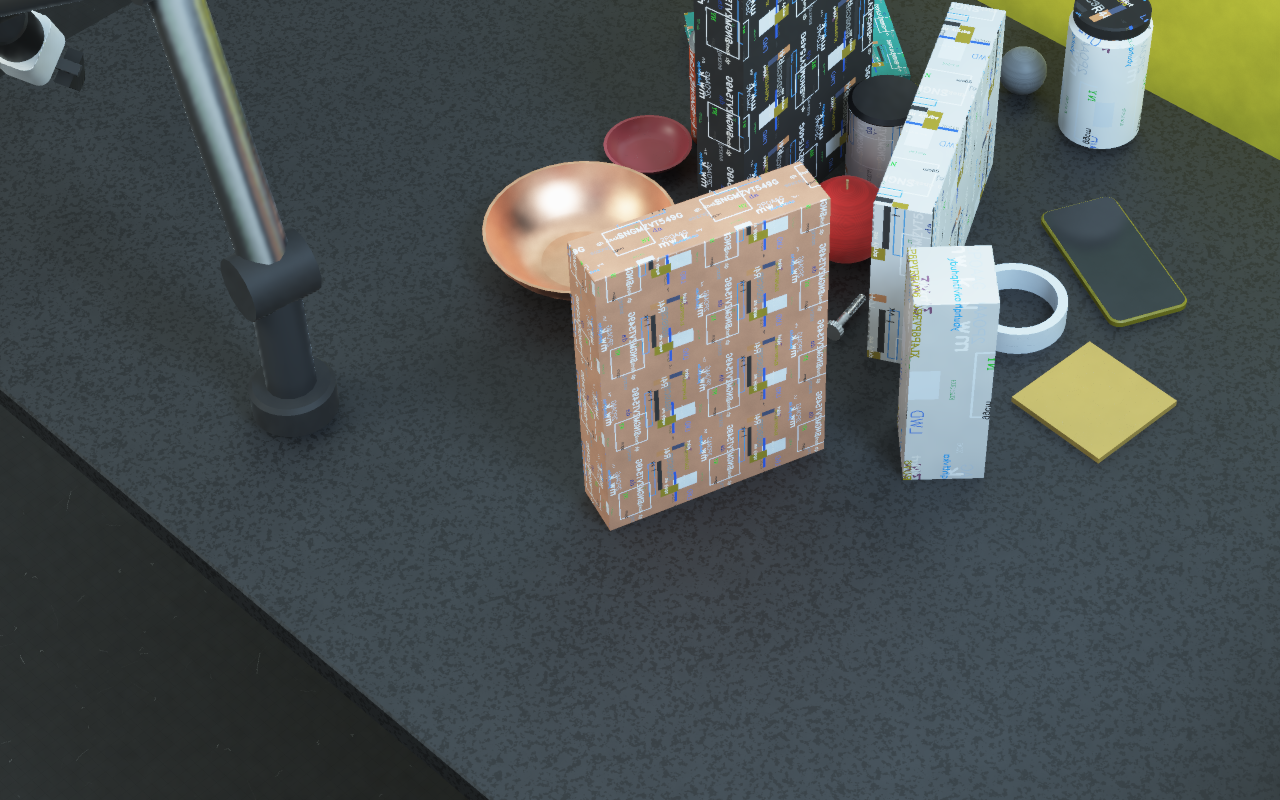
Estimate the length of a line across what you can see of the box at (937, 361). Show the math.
Physical span ≈ 7.5 cm
Endpoints: (901, 359), (993, 365)
Span in the image = √((993 − 901)² + (365 − 359)²) = 92 px
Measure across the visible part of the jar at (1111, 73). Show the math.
Physical span ≈ 7.6 cm
Endpoints: (1064, 68), (1145, 77)
Span in the image = √((1145 − 1064)² + (77 − 68)²) = 81 px
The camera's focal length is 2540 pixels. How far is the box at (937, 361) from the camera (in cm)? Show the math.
Distance from the camera = focal length × physical span ÷ span in the image = 2540 × 7.5 ÷ 92 = 207.1 cm
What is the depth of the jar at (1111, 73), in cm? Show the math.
Distance from the camera = focal length × physical span ÷ span in the image = 2540 × 7.6 ÷ 81 = 238.3 cm
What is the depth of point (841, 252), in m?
2.327
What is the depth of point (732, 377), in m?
2.086
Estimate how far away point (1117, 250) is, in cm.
235.4
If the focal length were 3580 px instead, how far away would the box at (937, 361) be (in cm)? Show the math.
Distance from the camera = focal length × physical span ÷ span in the image = 3580 × 7.5 ÷ 92 = 291.8 cm
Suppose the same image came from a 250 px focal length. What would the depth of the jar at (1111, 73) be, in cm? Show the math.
Distance from the camera = focal length × physical span ÷ span in the image = 250 × 7.6 ÷ 81 = 23.5 cm
